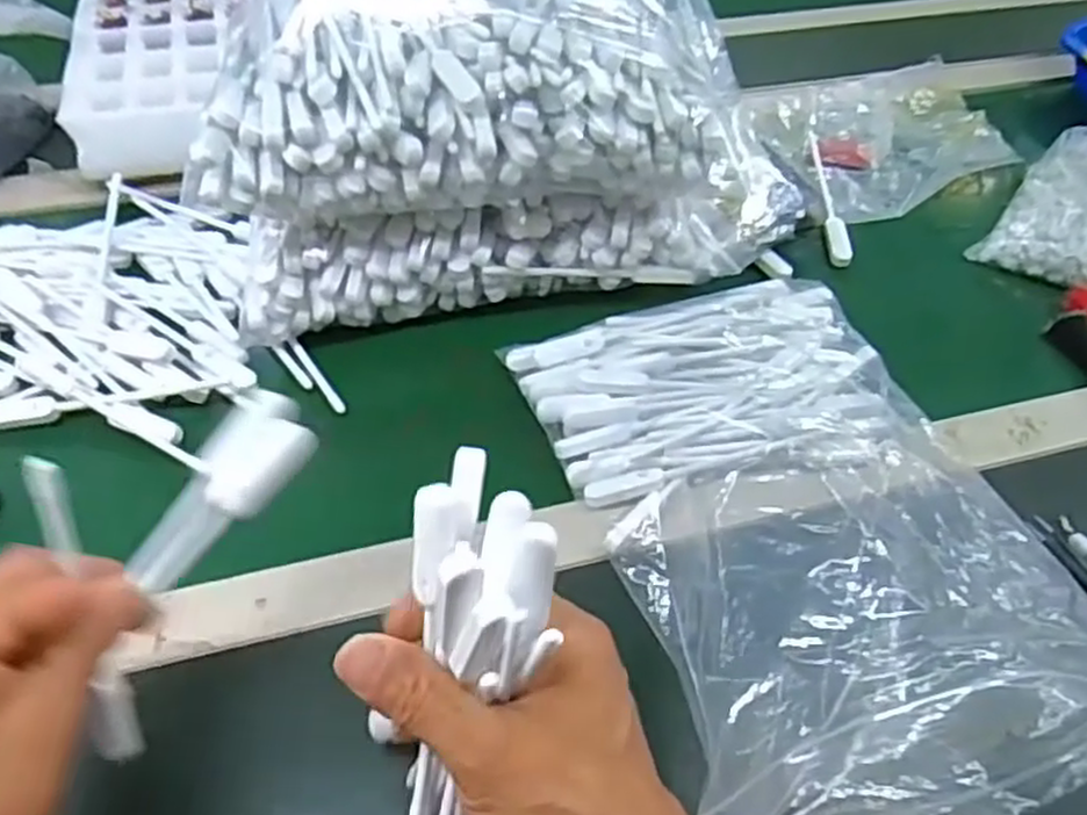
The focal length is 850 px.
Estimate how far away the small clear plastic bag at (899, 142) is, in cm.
71.2
